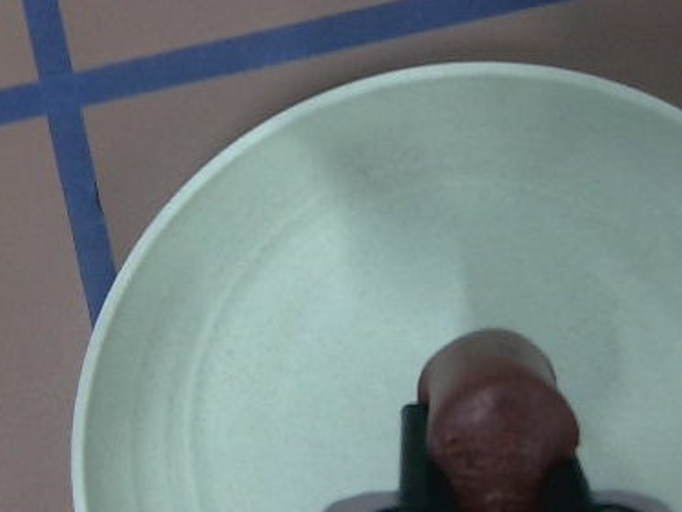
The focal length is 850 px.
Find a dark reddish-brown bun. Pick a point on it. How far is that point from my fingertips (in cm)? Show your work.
Where the fingertips would meet: pixel (480, 459), depth ≈ 16.0 cm
Dark reddish-brown bun: pixel (496, 416), depth ≈ 13.0 cm
Forward = object depth - fingertip depth = 13.0 - 16.0 = -3.0 cm
Right of the fingertips ≈ 0.0 cm
Down from the fingertips ≈ -1.7 cm
Distance = √(forward² + right² + down²) = √((-3.0)² + 0.0² + (-1.7)²) = 3.4 cm
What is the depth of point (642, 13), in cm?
22.0
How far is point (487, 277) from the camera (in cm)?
21.9
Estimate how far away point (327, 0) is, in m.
0.23
